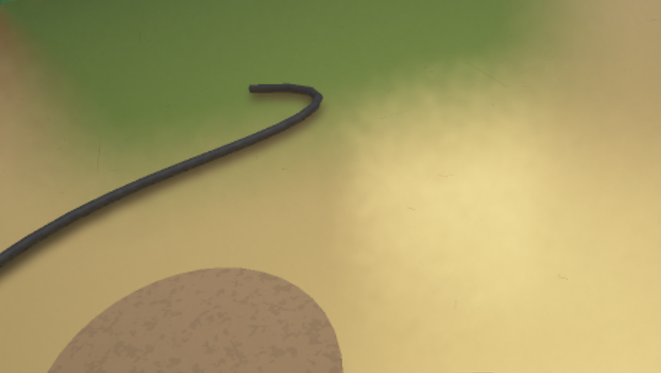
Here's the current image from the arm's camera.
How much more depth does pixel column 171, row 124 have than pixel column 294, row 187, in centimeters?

7.5 cm

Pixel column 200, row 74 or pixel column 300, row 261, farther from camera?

pixel column 200, row 74

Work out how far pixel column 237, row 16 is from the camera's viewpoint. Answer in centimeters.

50.1 cm

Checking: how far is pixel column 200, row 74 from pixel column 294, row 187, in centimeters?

18.1 cm

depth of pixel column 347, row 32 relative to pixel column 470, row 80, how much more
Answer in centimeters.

10.1 cm

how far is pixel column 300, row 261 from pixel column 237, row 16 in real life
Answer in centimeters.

36.2 cm

